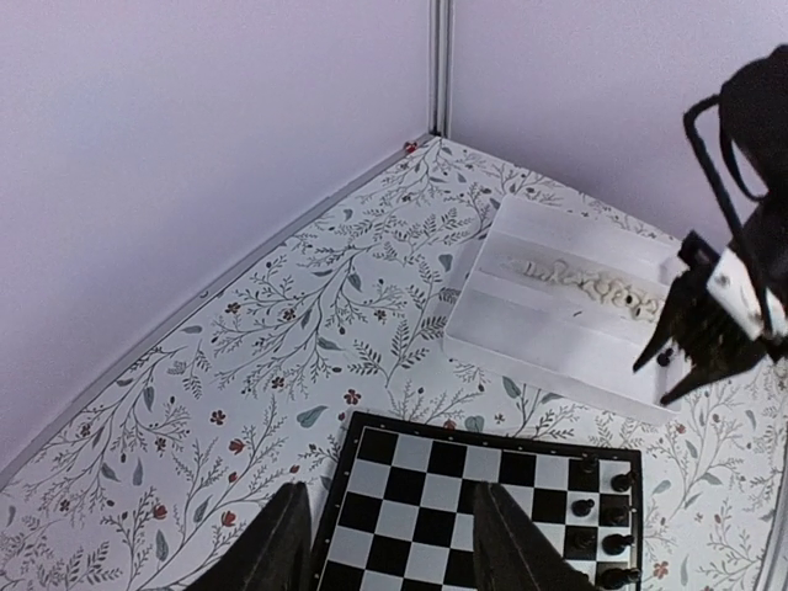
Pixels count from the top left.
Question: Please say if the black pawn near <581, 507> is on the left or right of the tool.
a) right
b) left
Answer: a)

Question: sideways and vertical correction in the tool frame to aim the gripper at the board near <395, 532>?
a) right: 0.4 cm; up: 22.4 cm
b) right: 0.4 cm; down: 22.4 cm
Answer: b)

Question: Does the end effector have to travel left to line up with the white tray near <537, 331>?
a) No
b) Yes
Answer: a)

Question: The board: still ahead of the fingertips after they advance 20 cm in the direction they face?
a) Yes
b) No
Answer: b)

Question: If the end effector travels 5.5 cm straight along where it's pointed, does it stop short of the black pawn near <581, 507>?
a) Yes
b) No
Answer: a)

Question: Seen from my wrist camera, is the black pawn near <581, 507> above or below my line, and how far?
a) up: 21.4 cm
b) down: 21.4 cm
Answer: b)

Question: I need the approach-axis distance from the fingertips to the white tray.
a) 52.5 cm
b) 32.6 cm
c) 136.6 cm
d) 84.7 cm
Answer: b)

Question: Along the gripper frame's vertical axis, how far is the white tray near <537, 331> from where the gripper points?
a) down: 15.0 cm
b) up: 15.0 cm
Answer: a)

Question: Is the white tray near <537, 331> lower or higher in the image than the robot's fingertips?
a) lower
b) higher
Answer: b)

